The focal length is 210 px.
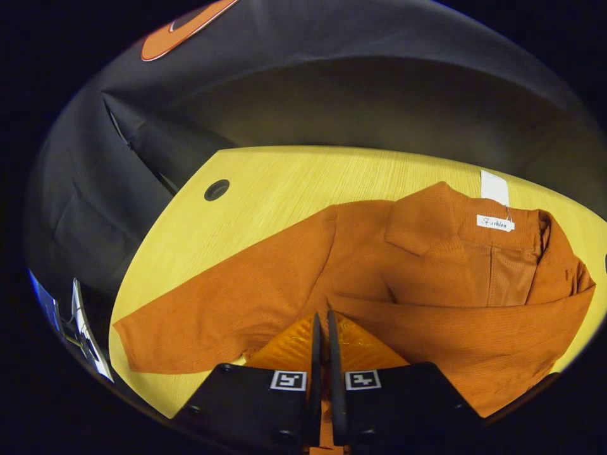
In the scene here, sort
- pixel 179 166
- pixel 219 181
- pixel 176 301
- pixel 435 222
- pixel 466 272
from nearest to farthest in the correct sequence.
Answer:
pixel 466 272 < pixel 435 222 < pixel 176 301 < pixel 219 181 < pixel 179 166

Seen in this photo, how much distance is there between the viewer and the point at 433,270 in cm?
15.7

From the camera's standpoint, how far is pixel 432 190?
199 millimetres

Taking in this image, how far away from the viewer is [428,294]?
146 mm

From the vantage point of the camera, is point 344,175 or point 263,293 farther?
point 344,175

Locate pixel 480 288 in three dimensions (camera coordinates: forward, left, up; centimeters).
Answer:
(12.8, -16.7, -6.6)

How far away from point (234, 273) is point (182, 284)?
9.0 centimetres

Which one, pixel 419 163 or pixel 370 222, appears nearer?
pixel 370 222

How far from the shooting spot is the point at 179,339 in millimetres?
177

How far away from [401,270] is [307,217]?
12.7cm

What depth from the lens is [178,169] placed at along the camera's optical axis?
1.708 ft

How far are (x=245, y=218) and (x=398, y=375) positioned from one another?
0.885ft

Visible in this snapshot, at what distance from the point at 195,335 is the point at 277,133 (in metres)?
0.383

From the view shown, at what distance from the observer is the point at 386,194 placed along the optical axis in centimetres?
24.3

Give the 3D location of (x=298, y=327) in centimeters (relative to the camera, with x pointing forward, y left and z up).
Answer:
(12.2, 0.5, -7.7)

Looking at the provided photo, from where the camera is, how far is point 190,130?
1.247 ft

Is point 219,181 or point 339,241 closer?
point 339,241

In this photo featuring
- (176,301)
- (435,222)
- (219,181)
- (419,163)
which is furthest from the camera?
(219,181)

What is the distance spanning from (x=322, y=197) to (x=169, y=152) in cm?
50.6

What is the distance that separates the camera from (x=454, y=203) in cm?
18.8

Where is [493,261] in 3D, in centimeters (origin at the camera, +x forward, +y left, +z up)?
(13.7, -19.7, -4.0)

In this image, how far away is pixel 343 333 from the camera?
11.1 cm

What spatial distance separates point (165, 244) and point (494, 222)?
50.0 cm
